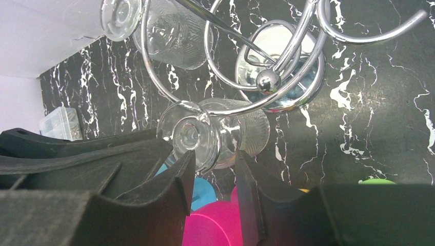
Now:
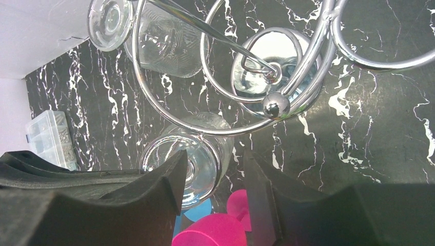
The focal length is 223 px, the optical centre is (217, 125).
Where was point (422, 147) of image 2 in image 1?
[423, 137]
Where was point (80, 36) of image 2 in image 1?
[92, 36]
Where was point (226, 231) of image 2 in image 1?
[229, 216]
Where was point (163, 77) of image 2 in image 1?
[170, 73]
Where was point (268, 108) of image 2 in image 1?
[261, 84]
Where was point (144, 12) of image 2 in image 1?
[152, 6]
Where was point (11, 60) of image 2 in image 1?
[27, 59]
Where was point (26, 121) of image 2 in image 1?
[39, 118]
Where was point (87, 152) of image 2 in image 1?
hidden
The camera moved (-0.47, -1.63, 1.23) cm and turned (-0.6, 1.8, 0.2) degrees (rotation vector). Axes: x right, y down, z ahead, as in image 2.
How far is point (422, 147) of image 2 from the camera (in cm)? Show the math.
Match in image 1: (423, 137)
Lens distortion: small
With the camera's turn undone = (423, 137) rotated by (0.6, -1.8, -0.2) degrees = (410, 134)
Disparity in y = 134 − 147 = -13 px
Pixels from centre = 134 − 125 = 9 px
Depth = (focal length × move down − pixels from centre × move ahead) / disparity = (223 × (-1.63) − 9 × 1.23) / (-13) = (-363.49 − 11.07) / (-13) = -374.56 / (-13) = 28.8 cm
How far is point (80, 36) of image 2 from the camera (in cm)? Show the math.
Match in image 1: (92, 36)
Lens distortion: small
With the camera's turn undone = (92, 36) rotated by (0.6, -1.8, -0.2) degrees = (82, 32)
Disparity in y = 32 − 36 = -4 px, too small to triangulate
Depth ≈ 55.8 cm
